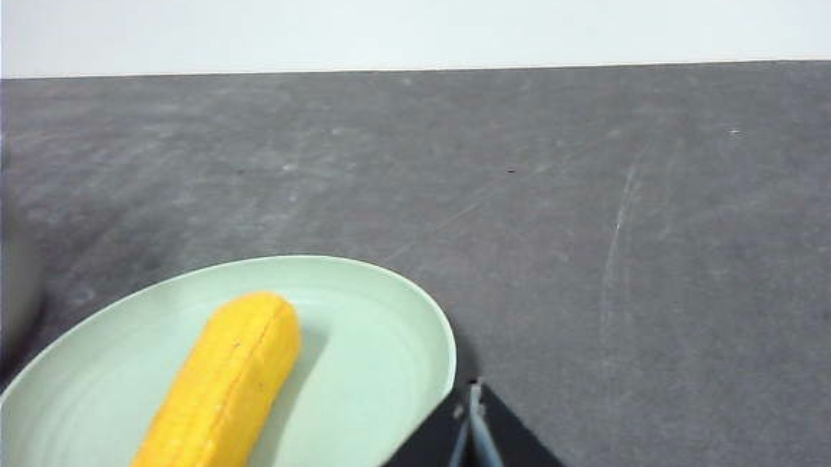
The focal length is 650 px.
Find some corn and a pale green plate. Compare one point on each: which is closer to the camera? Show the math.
Corn: at (205, 428), depth ≈ 24.5 cm
Pale green plate: at (375, 368), depth ≈ 31.8 cm
Comparison: 24.5 < 31.8
Answer: corn
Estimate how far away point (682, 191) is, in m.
0.47
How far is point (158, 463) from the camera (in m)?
0.23
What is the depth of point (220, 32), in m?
0.77
